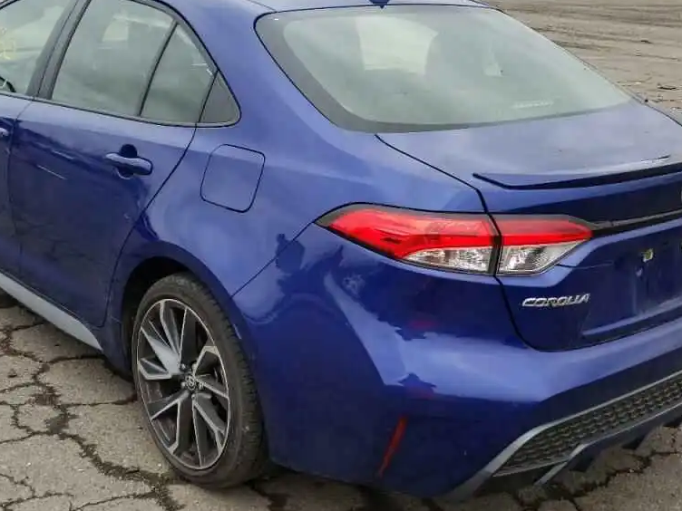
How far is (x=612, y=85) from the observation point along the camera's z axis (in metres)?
3.32

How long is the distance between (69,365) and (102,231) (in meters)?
0.94

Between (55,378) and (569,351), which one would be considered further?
(55,378)

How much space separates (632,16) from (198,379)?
2351 cm

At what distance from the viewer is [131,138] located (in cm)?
293

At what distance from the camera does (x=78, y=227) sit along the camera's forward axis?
10.3 feet

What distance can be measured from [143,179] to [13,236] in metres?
1.07

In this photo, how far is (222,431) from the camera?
271cm

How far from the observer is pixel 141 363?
9.86 ft

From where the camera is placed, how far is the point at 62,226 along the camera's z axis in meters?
3.24

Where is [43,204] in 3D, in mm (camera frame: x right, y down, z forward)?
(-1135, -196, 3324)

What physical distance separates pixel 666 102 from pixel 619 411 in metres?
9.17

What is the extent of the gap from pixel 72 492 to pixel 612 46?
15934 millimetres

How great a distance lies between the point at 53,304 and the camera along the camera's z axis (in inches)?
135

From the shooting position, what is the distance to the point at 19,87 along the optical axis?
3584 millimetres

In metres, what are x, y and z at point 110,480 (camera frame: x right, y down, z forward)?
(-0.77, 0.75, 2.91)

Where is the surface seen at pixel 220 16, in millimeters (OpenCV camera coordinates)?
(-395, -786, 2892)

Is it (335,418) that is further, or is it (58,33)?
(58,33)

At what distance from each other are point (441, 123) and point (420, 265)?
587 millimetres

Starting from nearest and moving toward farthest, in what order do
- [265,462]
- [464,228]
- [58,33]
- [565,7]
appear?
[464,228] → [265,462] → [58,33] → [565,7]

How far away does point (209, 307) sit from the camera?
8.56 feet

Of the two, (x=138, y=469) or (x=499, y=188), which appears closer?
(x=499, y=188)

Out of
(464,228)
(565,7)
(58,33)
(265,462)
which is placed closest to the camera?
(464,228)
